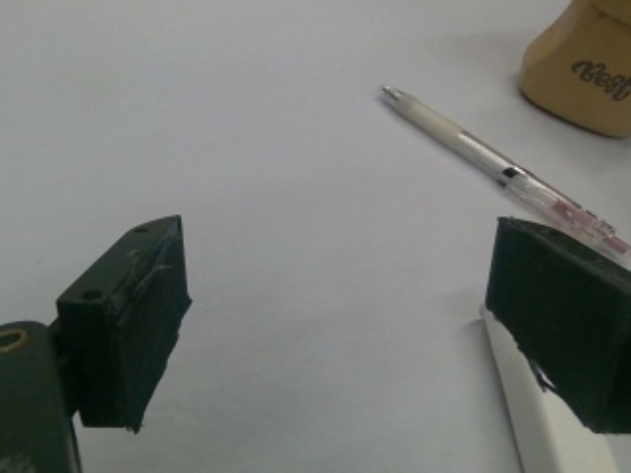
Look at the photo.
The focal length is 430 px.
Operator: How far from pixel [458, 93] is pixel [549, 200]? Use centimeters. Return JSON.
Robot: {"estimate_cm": 9.6}
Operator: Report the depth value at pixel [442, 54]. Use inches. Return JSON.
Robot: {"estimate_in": 11.8}
